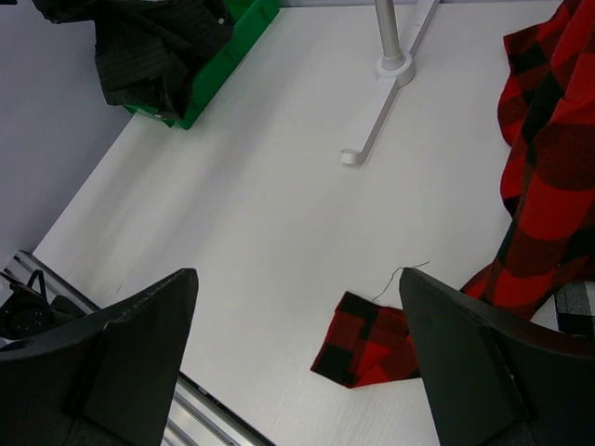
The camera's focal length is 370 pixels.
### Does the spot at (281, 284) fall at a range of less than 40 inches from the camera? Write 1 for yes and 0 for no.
1

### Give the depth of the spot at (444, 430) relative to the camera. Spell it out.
Four inches

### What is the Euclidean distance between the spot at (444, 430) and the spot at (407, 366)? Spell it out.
Eleven inches

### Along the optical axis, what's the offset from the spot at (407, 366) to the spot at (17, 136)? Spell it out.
Twelve inches

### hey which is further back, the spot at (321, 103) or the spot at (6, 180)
The spot at (6, 180)

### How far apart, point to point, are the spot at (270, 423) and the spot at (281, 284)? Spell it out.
Six inches

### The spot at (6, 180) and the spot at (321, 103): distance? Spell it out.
Twenty-five inches

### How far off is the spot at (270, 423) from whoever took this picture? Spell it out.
Sixteen inches

